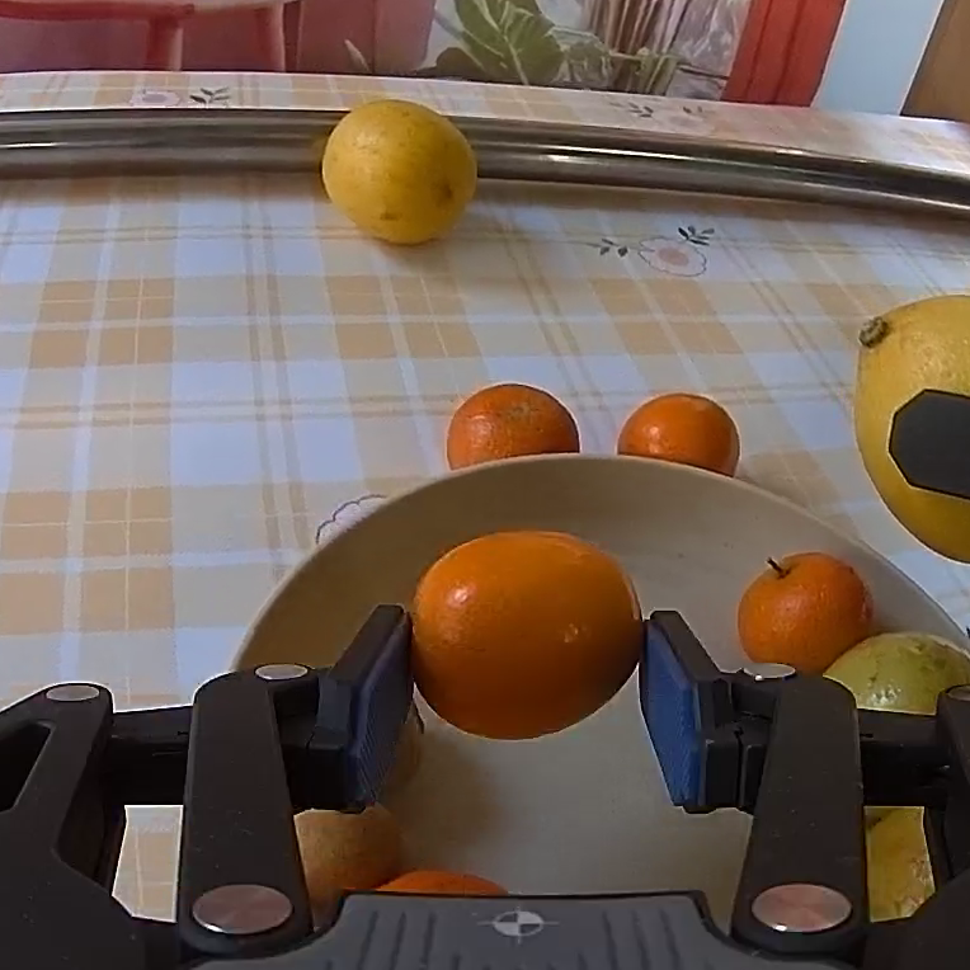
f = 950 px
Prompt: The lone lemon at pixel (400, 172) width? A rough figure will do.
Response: 6cm.

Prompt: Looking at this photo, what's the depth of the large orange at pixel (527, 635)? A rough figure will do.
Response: 13cm.

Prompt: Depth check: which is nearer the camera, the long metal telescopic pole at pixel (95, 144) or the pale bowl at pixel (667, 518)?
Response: The pale bowl.

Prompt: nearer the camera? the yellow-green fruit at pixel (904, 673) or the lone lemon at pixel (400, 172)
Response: The yellow-green fruit.

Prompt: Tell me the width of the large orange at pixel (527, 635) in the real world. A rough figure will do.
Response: 3cm.

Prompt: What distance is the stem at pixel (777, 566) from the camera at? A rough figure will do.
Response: 23cm.

